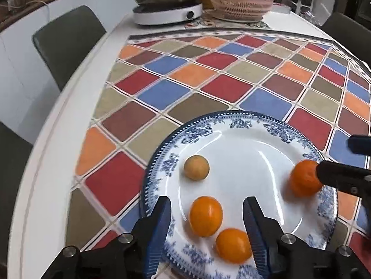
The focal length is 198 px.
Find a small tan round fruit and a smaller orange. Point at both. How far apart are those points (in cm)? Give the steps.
Small tan round fruit: pixel (197, 167), depth ~ 20.7 cm
Smaller orange: pixel (234, 245), depth ~ 15.3 cm
Gap across the image ~ 7.1 cm
Depth gap = 20.7 - 15.3 = 5.4 cm
Distance = sqrt(gap across the image**2 + depth gap**2) = sqrt(7.1**2 + 5.4**2) = 8.9 cm
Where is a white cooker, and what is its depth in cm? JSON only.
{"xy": [166, 9], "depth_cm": 49.8}
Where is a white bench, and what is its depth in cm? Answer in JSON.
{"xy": [48, 139], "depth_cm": 26.3}
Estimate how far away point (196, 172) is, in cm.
20.7
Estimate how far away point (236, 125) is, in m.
0.260
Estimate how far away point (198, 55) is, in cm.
40.5
